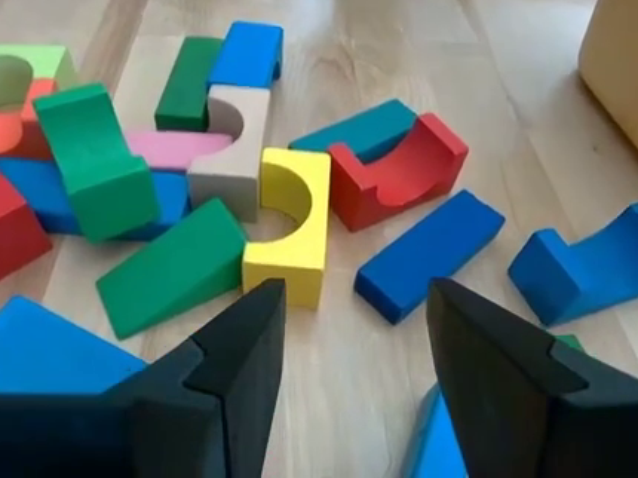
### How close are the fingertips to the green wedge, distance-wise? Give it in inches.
The fingertips are 3.9 inches from the green wedge.

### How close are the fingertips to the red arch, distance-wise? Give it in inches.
The fingertips are 5.1 inches from the red arch.

